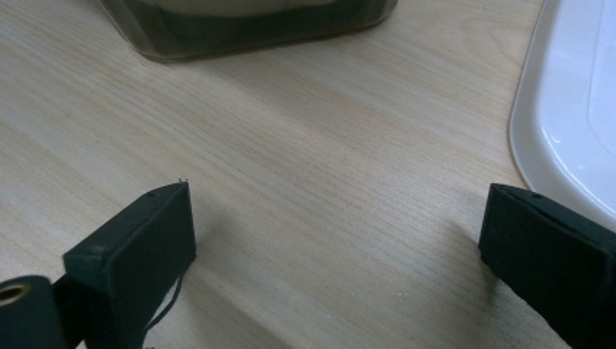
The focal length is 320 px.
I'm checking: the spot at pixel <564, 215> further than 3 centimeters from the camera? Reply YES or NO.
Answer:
YES
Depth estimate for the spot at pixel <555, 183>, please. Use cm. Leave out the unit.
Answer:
10.0
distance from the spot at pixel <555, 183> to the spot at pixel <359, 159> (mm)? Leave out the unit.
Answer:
62
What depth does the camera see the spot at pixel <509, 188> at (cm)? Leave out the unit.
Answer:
7.9
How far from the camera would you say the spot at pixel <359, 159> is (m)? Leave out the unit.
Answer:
0.113
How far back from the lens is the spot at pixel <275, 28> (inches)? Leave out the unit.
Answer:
5.1
